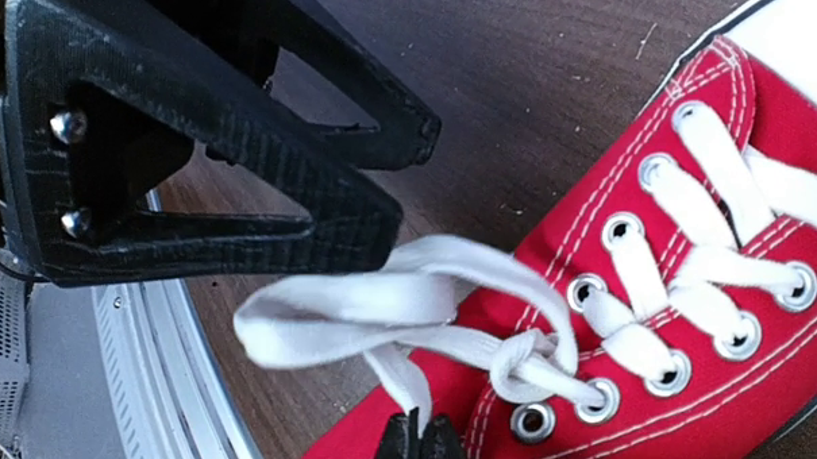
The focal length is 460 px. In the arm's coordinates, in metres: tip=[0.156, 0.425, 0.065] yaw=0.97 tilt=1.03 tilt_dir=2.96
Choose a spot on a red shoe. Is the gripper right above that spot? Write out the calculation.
Red shoe: pixel (690, 253)
Going straight down, the gripper lands at: (512, 421)
Gap right in the image ≈ 0.062 m
Gap up in the image ≈ 0.032 m
Image right, in the arm's axes = (cos(yaw), sin(yaw)) = (cos(0.97), sin(0.97)) = (0.565, 0.825)
Image up, in the arm's axes = (-sin(yaw), cos(yaw)) = (-0.825, 0.565)
Move = gap right * image right + gap up * image up = 0.062 * (0.565, 0.825) + 0.032 * (-0.825, 0.565) = (0.009, 0.069) m
New position = tip + move = (0.156, 0.425) + (0.009, 0.069) = (0.165, 0.494) m
Distance to move = sqrt(0.009^2 + 0.069^2) = 0.070 m
Lined up (within 0.02 m)? 0.070 >= 0.02, so no
